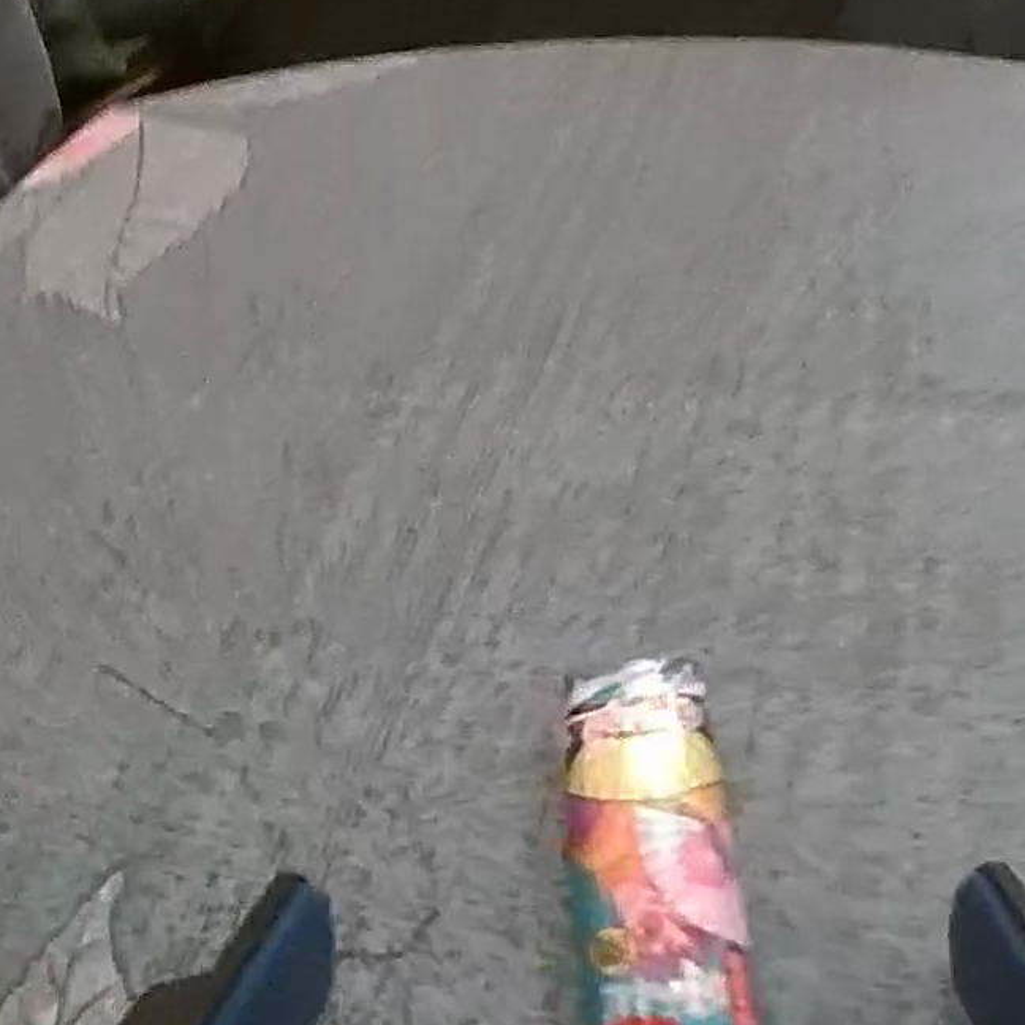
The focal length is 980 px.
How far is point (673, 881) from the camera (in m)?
0.123
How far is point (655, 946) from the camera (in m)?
0.118
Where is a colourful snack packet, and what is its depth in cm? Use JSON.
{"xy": [671, 983], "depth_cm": 11.5}
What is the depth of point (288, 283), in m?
0.240
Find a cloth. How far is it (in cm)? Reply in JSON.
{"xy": [805, 366], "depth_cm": 19.9}
